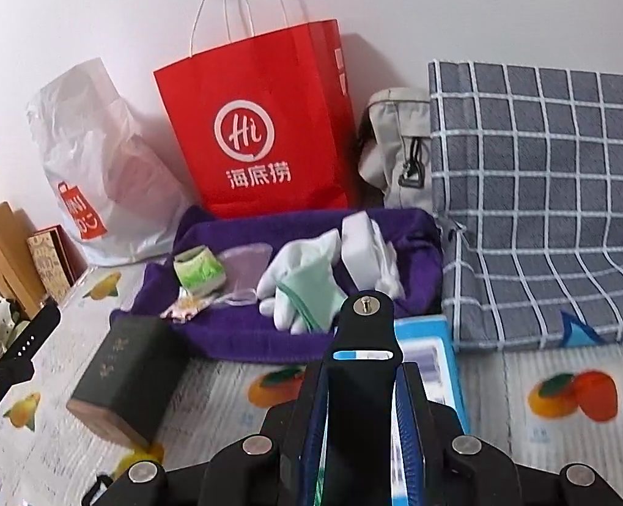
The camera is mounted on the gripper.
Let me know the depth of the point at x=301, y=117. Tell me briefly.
It's about 43.8 cm away.
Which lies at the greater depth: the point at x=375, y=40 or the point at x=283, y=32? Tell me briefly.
The point at x=375, y=40 is farther.
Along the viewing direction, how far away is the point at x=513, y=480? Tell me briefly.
Maybe 5.4 cm.
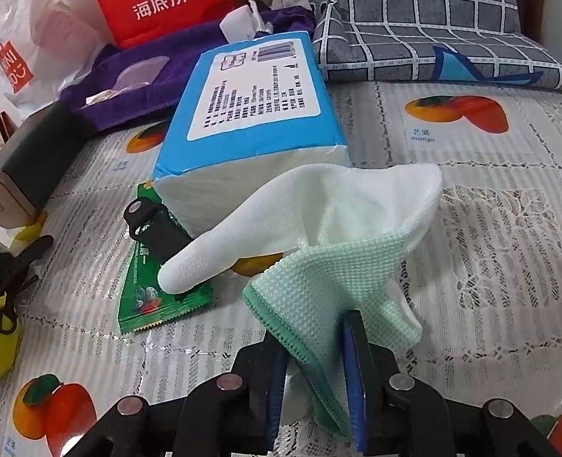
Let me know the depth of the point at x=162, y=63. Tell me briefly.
It's about 40.0 cm away.
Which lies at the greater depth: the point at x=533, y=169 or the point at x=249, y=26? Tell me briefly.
The point at x=249, y=26 is farther.
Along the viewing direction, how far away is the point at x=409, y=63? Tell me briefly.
Maybe 23.4 cm.
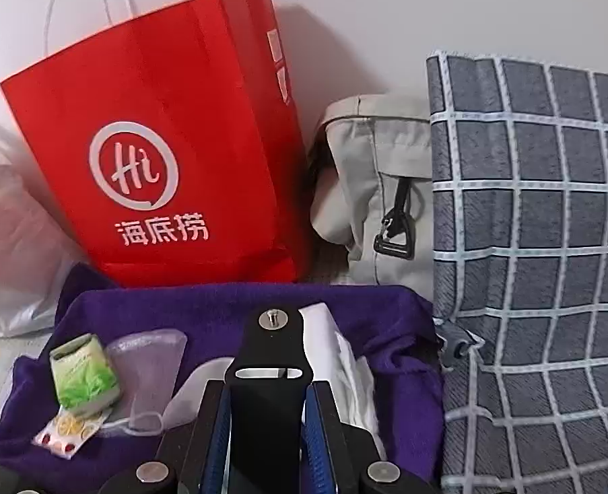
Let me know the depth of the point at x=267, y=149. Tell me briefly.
It's about 30.9 cm away.
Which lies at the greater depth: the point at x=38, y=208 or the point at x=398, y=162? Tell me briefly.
The point at x=38, y=208 is farther.
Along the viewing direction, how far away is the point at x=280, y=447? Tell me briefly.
Maybe 10.7 cm.
